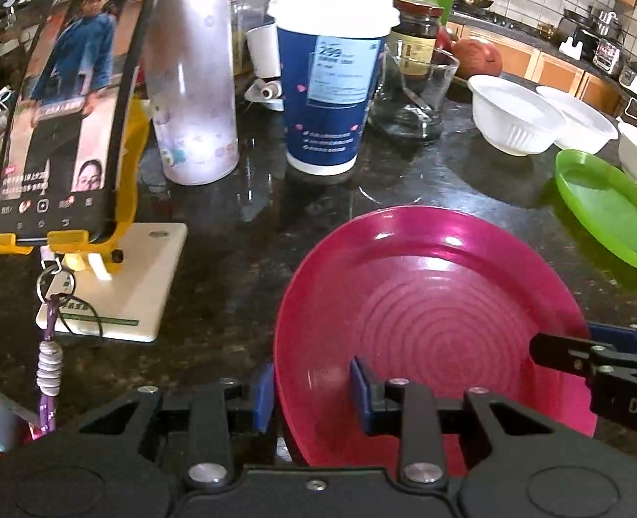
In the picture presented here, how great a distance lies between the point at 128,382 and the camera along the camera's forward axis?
17.0cm

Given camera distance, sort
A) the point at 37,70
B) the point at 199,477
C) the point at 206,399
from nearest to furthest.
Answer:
the point at 199,477 → the point at 206,399 → the point at 37,70

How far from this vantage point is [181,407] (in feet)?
0.28

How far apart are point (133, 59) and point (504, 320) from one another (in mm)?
243

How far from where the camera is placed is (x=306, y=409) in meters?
0.15

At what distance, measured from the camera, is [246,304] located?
8.25 inches

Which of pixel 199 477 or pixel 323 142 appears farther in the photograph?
pixel 323 142

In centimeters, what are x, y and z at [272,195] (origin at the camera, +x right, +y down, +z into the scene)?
(-3.5, -4.8, 27.6)

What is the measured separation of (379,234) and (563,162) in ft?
0.95

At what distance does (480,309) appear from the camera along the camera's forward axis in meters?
0.20

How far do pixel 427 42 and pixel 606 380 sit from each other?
38.1 cm

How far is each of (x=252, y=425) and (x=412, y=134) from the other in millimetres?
323

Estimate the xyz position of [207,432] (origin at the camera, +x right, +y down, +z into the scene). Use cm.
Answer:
(-2.4, 3.8, 7.1)

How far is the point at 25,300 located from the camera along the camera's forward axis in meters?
0.19

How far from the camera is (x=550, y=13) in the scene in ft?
6.75

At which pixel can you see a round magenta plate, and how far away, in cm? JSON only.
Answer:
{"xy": [431, 313], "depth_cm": 19.4}

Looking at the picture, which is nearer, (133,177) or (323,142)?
(133,177)

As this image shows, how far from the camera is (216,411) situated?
0.263 feet
